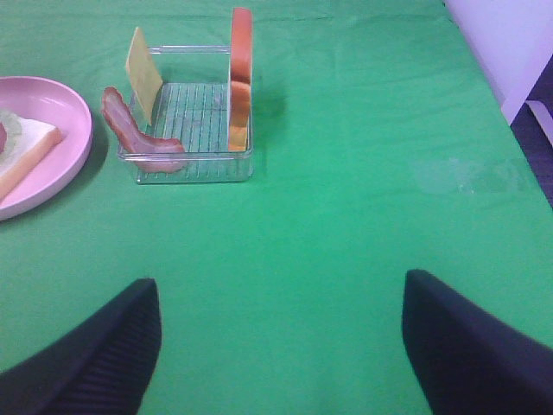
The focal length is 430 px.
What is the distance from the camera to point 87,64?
0.582 m

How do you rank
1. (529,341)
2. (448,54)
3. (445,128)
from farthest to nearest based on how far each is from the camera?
(448,54)
(445,128)
(529,341)

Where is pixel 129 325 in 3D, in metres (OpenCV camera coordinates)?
(-0.033, 0.030, 0.096)

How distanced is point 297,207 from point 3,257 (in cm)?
27.5

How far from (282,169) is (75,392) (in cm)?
40.6

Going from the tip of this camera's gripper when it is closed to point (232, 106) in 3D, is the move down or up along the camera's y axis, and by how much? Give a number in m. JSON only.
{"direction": "up", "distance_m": 0.115}

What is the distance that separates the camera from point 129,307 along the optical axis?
9.7cm

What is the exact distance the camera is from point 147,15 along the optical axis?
66.4cm

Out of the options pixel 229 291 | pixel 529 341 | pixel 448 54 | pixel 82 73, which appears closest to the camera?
pixel 529 341

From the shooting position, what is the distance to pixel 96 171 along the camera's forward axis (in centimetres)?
46.1

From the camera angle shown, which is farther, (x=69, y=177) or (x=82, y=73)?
(x=82, y=73)

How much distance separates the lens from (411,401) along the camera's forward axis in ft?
1.067

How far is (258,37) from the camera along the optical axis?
2.093 feet

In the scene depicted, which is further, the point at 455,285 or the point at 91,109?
the point at 91,109

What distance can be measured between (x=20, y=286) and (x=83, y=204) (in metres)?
0.095

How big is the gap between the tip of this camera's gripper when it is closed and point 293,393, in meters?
0.238

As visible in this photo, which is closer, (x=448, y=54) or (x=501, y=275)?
(x=501, y=275)

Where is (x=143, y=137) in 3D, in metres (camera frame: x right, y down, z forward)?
(-0.134, -0.055, 0.436)

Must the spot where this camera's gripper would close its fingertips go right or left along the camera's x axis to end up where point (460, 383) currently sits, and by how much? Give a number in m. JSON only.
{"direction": "right", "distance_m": 0.038}

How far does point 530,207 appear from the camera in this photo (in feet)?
1.472

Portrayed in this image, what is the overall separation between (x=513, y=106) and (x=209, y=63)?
0.414 m

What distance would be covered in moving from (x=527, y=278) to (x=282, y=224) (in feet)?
0.748

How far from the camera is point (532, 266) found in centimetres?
40.3

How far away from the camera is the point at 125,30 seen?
636mm

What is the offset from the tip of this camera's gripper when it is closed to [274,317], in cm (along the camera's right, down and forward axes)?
(-0.2, 7.4, 24.3)

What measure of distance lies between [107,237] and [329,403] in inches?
9.63

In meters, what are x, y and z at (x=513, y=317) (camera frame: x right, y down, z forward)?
(0.201, 0.107, 0.370)
